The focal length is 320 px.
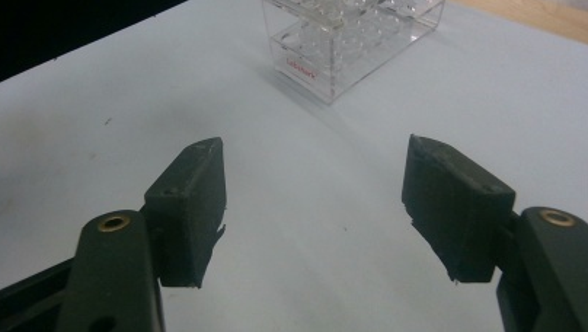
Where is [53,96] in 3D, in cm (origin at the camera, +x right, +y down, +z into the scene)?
(-24.5, -7.0, 31.7)

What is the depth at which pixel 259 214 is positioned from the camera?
0.215 m

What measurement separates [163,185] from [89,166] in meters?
0.227

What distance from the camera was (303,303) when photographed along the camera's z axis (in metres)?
0.179

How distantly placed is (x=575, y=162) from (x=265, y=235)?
8.46 inches

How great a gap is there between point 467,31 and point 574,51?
8.8 cm

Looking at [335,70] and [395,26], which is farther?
[395,26]

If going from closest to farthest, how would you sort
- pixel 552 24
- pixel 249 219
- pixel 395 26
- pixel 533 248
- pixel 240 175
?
1. pixel 533 248
2. pixel 249 219
3. pixel 240 175
4. pixel 395 26
5. pixel 552 24

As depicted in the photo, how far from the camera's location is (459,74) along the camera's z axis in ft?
0.906

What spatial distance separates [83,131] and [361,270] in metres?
0.265

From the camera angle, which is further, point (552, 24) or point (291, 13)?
point (552, 24)

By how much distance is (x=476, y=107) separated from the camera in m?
0.252

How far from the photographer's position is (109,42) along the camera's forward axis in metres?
0.369

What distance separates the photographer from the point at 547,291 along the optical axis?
55 mm

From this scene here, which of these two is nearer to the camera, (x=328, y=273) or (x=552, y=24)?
(x=328, y=273)

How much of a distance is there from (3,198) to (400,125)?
0.317m

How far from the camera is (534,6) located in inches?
14.36

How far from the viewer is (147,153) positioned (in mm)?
258

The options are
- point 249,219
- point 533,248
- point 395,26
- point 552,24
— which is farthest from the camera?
point 552,24

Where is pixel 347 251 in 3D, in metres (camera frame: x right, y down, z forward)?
(0.032, 0.052, 0.194)

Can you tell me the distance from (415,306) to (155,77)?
0.304m

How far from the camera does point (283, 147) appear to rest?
0.813 feet

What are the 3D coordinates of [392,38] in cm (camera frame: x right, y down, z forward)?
(9.1, -11.8, 29.1)
